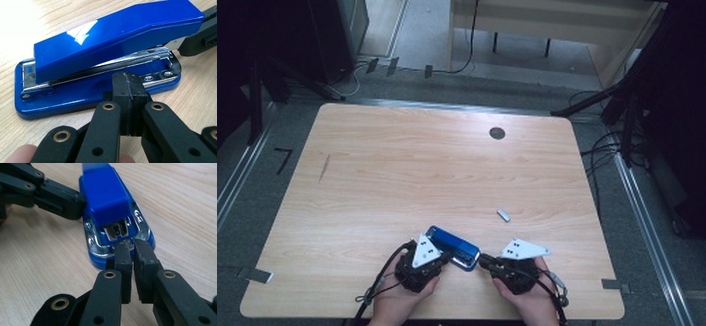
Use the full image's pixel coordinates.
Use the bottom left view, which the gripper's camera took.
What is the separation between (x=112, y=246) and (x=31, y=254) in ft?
0.308

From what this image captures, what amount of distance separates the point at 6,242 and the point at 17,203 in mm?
70

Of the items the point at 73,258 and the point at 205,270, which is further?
the point at 73,258

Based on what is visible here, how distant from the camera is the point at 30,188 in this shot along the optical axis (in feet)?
0.397

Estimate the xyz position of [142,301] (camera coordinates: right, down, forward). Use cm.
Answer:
(1.8, 3.1, 7.8)

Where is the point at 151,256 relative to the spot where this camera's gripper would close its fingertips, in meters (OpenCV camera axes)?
(0.006, 0.000, -0.036)

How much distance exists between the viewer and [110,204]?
0.081m

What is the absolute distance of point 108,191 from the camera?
89 millimetres

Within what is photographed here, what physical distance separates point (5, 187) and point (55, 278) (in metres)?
0.081

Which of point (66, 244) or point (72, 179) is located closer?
point (66, 244)

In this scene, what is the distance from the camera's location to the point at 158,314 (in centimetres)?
6.6

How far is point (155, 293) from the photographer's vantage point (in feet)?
0.235

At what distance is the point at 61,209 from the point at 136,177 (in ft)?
0.345

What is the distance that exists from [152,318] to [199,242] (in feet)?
0.236

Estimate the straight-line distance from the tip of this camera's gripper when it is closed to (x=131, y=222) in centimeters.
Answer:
2.7

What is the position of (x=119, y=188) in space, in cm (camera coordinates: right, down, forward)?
(0.6, -3.4, 8.8)

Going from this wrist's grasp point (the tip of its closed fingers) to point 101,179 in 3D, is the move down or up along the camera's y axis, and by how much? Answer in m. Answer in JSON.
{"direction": "up", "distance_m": 0.050}

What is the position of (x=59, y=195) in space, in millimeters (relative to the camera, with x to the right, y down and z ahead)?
(-41, -41, 129)

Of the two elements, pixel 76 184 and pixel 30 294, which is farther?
pixel 76 184

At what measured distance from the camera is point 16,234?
0.177 m

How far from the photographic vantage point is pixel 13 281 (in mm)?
143

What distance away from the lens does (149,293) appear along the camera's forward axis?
0.076 m

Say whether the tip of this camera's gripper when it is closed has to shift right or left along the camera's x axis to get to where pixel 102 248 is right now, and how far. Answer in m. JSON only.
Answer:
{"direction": "left", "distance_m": 0.021}

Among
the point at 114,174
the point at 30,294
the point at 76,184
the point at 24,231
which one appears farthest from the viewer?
the point at 76,184

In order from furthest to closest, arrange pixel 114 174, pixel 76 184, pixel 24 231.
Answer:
pixel 76 184, pixel 24 231, pixel 114 174

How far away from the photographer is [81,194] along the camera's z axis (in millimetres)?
141

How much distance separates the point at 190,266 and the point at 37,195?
0.455 ft
